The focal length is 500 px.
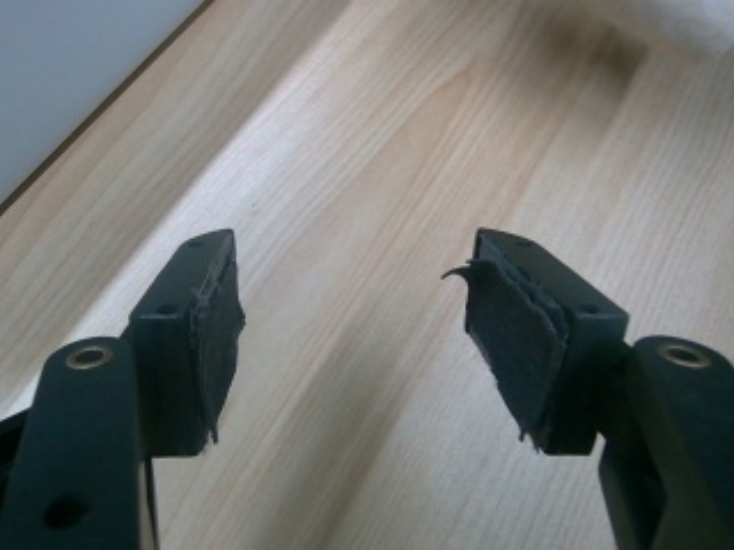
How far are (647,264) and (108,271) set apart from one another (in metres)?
0.167

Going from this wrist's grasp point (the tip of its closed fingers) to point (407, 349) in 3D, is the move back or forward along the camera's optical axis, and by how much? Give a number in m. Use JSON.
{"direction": "forward", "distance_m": 0.031}

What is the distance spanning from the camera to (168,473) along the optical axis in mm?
126

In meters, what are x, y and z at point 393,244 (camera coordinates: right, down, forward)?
(0.008, -0.010, 0.157)

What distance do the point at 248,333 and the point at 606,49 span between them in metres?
0.171

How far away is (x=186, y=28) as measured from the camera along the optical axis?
18.3 cm

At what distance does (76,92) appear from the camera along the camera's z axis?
14.9 cm

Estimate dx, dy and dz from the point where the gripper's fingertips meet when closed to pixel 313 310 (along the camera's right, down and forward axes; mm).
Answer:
(-15, 3, 32)

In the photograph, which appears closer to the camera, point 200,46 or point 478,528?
point 478,528

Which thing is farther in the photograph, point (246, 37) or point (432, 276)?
point (246, 37)

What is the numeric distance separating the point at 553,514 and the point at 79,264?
15.1cm

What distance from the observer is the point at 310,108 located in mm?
174

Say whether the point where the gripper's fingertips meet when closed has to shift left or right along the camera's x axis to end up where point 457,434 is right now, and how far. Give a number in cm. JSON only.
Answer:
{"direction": "right", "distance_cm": 2.6}

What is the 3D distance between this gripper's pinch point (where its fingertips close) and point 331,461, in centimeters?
4.6

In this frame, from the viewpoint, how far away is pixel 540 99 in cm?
18.5

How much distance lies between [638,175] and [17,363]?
20.4 cm

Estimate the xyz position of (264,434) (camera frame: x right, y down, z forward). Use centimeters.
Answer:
(-2.8, 4.3, 13.2)

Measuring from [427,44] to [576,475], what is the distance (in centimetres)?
15.4

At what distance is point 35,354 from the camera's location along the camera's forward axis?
0.435 feet

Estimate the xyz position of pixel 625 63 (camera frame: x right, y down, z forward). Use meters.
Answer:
(0.096, -0.080, 0.196)

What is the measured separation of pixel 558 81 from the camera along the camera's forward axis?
0.189 m

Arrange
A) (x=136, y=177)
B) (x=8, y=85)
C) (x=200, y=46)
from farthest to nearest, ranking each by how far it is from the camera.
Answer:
(x=200, y=46) > (x=136, y=177) > (x=8, y=85)

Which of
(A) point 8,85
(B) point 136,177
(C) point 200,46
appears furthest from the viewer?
(C) point 200,46

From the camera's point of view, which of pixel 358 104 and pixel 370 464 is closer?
pixel 370 464

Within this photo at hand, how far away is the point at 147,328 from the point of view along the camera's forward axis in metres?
0.067

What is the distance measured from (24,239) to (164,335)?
0.367 ft

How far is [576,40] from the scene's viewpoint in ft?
0.651
